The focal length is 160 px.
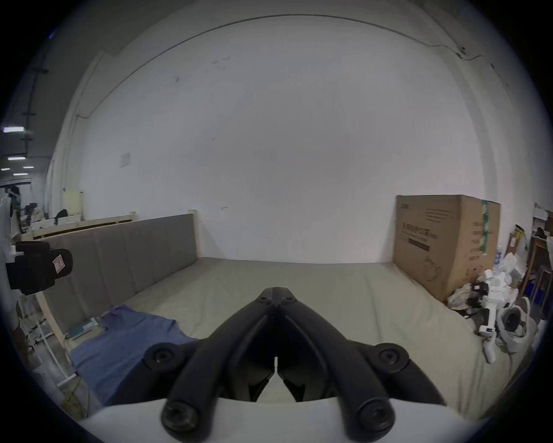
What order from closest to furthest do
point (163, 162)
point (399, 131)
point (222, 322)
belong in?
point (222, 322), point (399, 131), point (163, 162)

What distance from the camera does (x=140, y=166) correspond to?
4.078ft

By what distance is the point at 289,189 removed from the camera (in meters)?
1.067

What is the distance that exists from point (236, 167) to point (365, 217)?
3.166ft

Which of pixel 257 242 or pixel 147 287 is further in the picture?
pixel 257 242

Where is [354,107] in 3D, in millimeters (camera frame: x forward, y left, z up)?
(908, -570, 828)

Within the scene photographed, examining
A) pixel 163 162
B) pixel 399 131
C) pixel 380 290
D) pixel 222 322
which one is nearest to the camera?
pixel 222 322

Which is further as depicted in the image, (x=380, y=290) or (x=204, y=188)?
(x=204, y=188)

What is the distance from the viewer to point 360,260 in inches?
41.37

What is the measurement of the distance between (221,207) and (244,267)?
47.0cm

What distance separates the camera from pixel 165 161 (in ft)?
3.906

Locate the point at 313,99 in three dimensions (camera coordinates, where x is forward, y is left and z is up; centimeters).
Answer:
(95.0, -27.1, 88.2)

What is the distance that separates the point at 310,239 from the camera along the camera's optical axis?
3.564ft

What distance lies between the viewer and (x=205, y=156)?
3.699 ft

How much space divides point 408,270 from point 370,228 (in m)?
0.396

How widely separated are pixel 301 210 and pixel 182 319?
2.974ft

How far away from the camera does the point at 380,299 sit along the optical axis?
0.583 m

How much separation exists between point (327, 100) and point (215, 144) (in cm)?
90.1

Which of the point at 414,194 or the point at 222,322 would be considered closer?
the point at 222,322

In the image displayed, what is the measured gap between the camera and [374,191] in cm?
98.0

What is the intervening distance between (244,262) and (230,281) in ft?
1.036

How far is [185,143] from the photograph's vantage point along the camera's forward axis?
1.141 meters

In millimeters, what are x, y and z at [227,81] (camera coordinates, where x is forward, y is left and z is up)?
(1017, 413, 1195)
